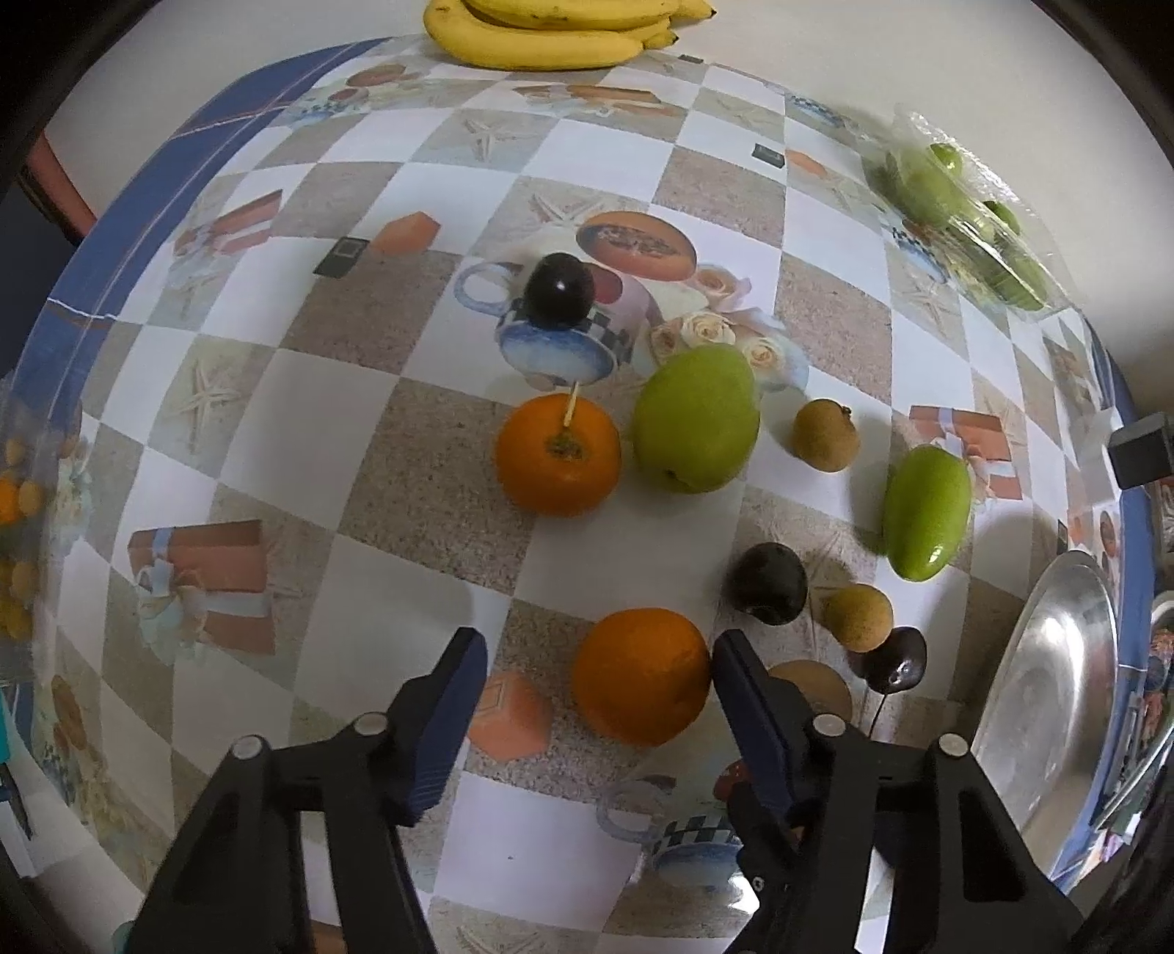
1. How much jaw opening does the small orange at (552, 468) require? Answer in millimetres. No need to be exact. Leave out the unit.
35
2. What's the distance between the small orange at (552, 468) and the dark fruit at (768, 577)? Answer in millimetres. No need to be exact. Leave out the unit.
72
